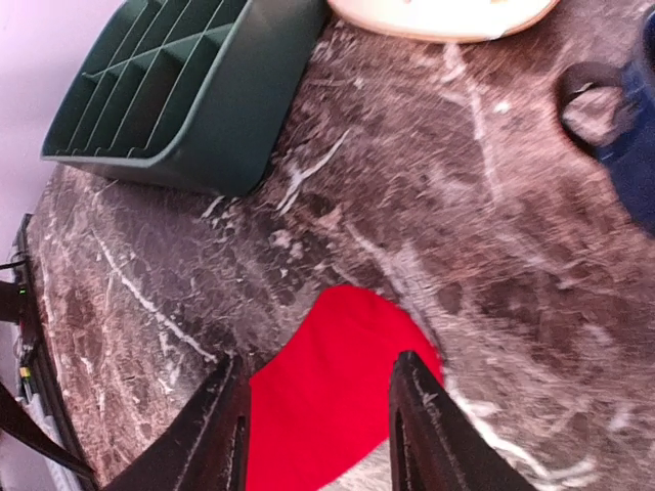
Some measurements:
3D distance between the point at column 277, row 164 and the point at column 516, row 150: 15.7cm
distance from camera to the point at column 187, row 277: 25.7cm
camera-to-point at column 337, row 449 distance: 17.2cm
farther object (the point at column 105, row 307 | the point at column 277, row 164): the point at column 105, row 307
point-to-point distance the point at column 187, row 277–the point at column 105, row 307: 12.8cm
the point at column 580, row 422 observed depth: 12.2cm
